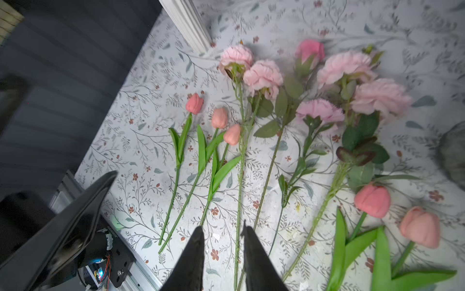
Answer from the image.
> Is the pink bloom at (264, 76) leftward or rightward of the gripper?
Right
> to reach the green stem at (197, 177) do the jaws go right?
Nope
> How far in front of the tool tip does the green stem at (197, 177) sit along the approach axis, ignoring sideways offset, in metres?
About 0.232 metres
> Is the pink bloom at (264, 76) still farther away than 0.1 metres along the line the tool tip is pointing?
Yep
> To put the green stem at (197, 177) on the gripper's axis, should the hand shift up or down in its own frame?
Down
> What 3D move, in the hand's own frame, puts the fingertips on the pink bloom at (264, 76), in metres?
Right by 0.071 metres, up by 0.055 metres and forward by 0.270 metres
